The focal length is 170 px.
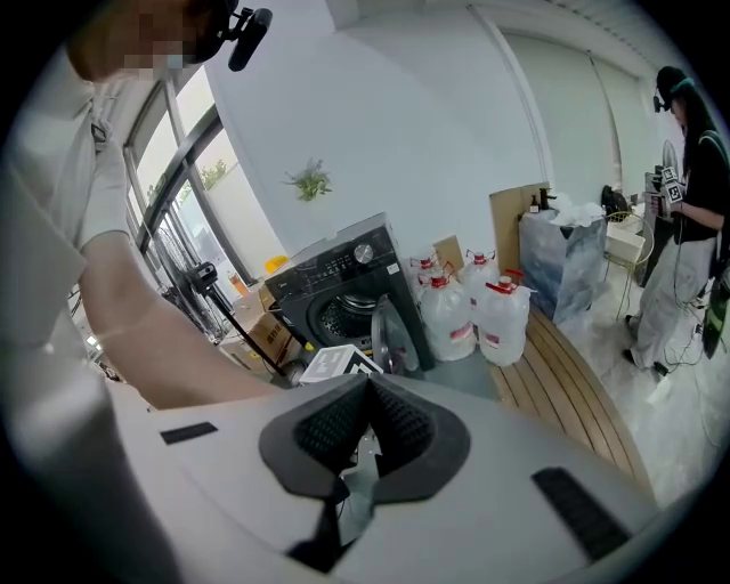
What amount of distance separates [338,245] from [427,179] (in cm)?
92.2

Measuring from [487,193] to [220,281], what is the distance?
10.564 ft

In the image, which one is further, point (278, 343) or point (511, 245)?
point (278, 343)

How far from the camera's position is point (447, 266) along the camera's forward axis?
2.575ft

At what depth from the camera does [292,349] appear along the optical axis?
1686mm

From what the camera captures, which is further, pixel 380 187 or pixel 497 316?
pixel 380 187

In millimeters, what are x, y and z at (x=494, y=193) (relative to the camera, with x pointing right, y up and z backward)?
(939, 737, -1010)

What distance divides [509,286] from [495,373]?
19.91 inches

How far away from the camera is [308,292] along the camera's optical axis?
692mm

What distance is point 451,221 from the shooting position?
1158mm

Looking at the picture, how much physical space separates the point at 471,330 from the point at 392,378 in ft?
3.099

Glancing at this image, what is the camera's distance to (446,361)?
91.6 cm

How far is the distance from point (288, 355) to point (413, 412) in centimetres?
185.8

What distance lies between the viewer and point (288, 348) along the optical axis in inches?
66.54

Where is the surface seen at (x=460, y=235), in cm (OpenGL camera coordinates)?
(70.8, 43.7, -120.0)

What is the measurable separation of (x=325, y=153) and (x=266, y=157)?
1.609 ft

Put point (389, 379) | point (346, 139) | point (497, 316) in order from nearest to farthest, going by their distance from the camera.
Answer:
point (389, 379) → point (497, 316) → point (346, 139)

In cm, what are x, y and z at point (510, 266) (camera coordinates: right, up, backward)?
(125.1, 23.0, -125.9)

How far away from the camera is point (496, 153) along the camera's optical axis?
86.9cm

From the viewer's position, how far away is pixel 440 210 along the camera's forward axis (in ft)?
3.703

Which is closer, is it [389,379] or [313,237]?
[389,379]

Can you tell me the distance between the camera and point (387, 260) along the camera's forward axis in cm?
59.7

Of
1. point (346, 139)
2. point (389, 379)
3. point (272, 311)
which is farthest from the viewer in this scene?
point (272, 311)
